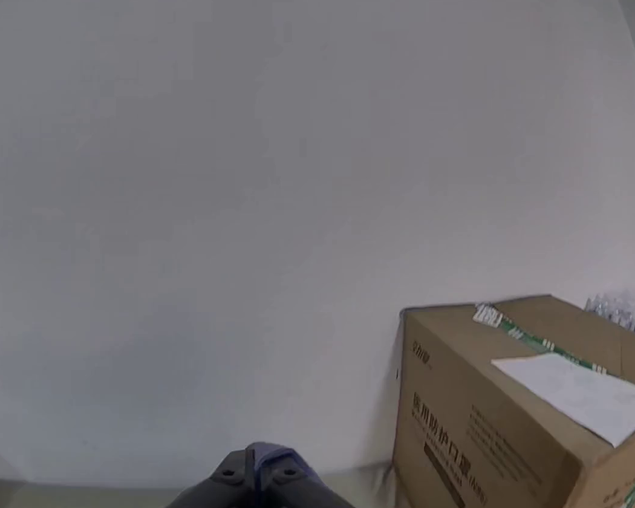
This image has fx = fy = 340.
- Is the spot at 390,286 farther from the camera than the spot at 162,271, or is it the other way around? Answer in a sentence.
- The spot at 390,286 is the more distant one.
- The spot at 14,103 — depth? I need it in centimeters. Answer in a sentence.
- It's about 59.8 centimetres away.
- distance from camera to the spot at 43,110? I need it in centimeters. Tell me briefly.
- About 62.3 centimetres.
